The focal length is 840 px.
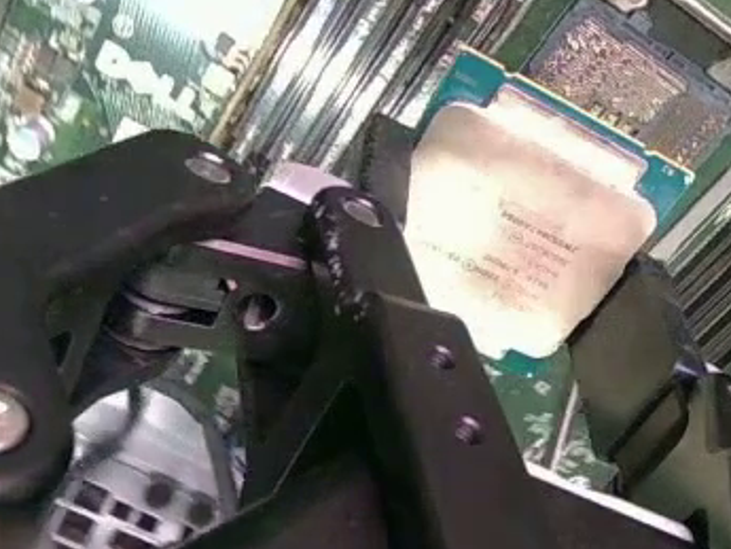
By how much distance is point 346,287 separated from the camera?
9.7cm

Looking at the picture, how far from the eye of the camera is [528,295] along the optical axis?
148 mm

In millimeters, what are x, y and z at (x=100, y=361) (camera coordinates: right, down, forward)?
(-30, 10, 100)

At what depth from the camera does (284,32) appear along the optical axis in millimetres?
202

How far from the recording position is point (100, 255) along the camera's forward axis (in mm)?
86

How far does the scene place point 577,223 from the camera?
5.46 inches

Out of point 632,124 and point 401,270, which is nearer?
point 401,270

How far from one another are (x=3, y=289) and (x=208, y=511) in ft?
0.861

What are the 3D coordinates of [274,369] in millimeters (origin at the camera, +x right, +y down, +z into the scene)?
(-12, 12, 110)

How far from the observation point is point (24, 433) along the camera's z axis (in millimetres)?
64

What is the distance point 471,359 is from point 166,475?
25.0 cm

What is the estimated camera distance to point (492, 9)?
0.633 feet

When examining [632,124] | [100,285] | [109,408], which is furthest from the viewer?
[109,408]

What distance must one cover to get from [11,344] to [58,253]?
1.5 centimetres

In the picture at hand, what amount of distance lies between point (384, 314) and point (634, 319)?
6.4cm

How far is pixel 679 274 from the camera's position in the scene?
0.224 meters

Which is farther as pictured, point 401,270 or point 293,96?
point 293,96

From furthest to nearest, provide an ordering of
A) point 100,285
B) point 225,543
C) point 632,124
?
point 632,124 > point 100,285 > point 225,543

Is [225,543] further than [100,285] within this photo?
No

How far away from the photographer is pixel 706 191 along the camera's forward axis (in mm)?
209

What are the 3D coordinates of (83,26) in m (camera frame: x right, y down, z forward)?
(-0.068, -0.060, 0.210)

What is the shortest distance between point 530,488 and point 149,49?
0.169 m

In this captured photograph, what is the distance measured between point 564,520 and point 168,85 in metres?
0.166
